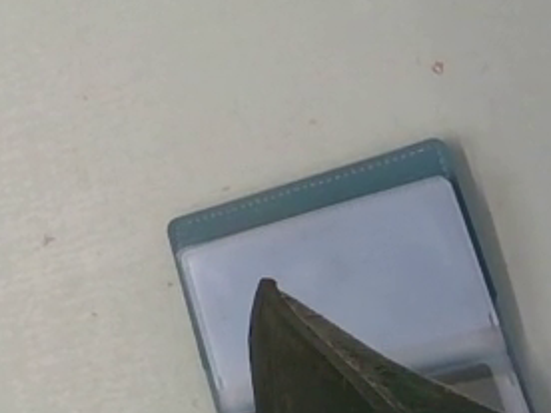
[request] Please determine how far apart the point at 478,272 and the point at 514,126 are. In centimeters, please. Roughly is fine.
[reply] Roughly 5 cm
[request] From the camera, how far is the point at 208,146? In centimeters, please. Roughly is fine.
[reply] Roughly 34 cm
[request] Find the distance between the point at 514,126 and the camera. In centimeters, please. Roughly is fine.
[reply] Roughly 33 cm
[request] Could you estimate how far the point at 478,272 is from the camera? In centimeters, please. Roughly is fine.
[reply] Roughly 31 cm
